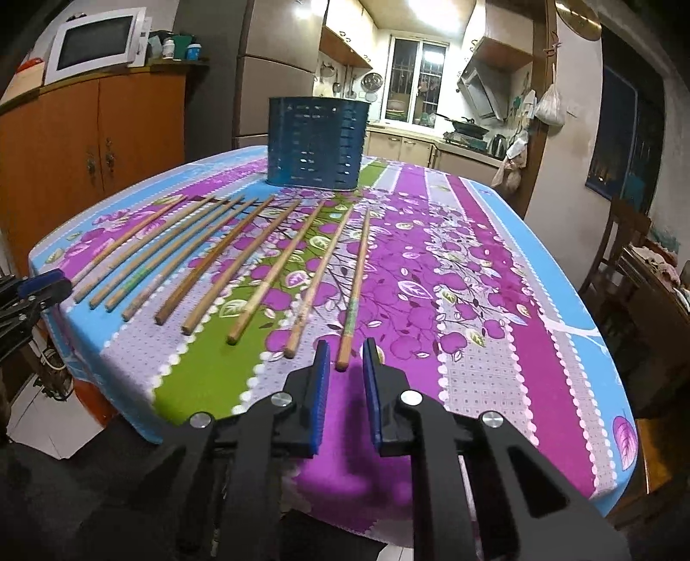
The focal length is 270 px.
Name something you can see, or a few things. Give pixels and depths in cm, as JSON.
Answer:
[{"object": "tabletop", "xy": [496, 302], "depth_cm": 19.7}]

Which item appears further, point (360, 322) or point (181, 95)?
point (181, 95)

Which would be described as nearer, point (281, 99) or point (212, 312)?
point (212, 312)

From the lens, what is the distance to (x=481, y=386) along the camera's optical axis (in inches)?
5.13

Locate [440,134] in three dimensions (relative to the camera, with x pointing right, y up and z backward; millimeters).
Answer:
(1258, 2029, -3001)

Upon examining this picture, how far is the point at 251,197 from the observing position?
0.33 meters

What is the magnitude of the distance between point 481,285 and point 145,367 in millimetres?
259

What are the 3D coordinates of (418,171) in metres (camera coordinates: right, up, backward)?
(0.185, 0.293, -0.625)

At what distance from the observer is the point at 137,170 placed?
687 mm

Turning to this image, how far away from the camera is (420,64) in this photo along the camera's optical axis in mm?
2568

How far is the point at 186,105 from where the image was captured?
0.83 m

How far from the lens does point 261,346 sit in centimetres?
14.0

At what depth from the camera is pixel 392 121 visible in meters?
3.14

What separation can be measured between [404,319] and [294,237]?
4.93 inches

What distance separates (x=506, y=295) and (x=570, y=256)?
1.72 metres

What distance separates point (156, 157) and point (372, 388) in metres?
1.14

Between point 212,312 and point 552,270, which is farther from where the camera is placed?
point 552,270

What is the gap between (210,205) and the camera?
0.30 metres
